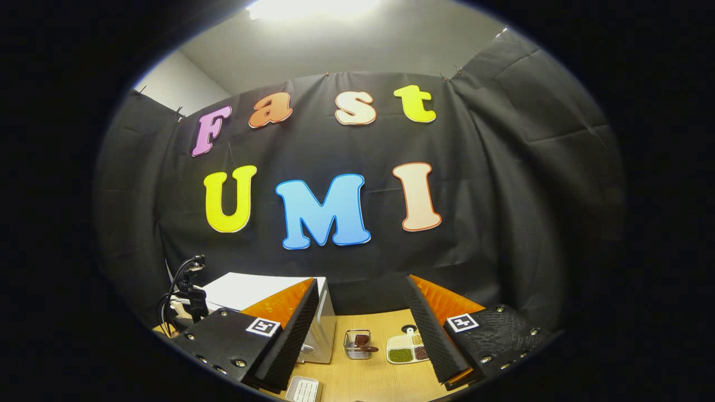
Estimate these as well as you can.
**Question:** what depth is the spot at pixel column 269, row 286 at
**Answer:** Roughly 45.8 cm from the viewpoint.

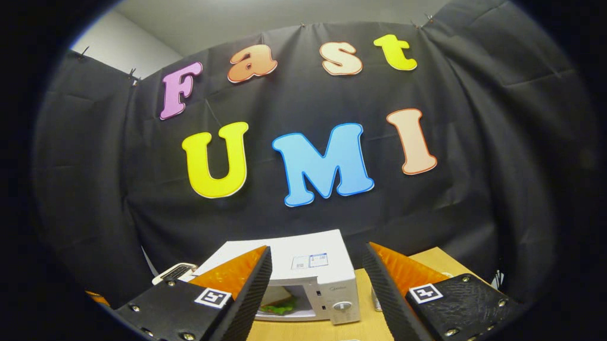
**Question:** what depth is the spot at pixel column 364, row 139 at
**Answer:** Roughly 69.0 cm from the viewpoint.

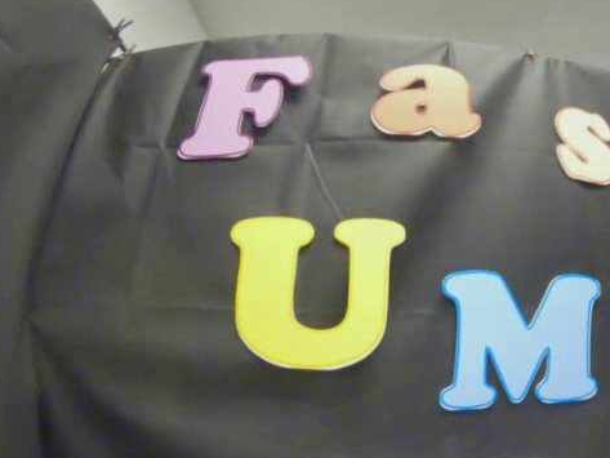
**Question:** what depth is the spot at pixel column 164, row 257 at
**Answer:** Roughly 86.2 cm from the viewpoint.

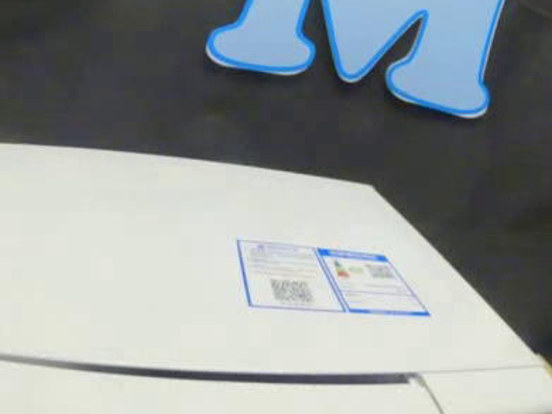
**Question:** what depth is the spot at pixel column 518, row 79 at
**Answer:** Roughly 53.3 cm from the viewpoint.

